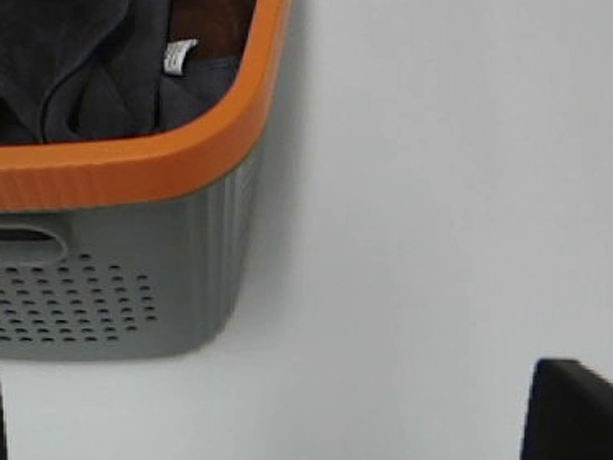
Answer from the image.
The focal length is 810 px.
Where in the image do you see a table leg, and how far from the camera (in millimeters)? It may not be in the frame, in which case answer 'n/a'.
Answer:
n/a
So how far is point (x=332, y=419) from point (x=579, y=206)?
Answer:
~204mm
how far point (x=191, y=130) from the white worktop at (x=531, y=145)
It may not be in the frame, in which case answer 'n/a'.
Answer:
~315mm
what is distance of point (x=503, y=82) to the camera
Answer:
~550mm
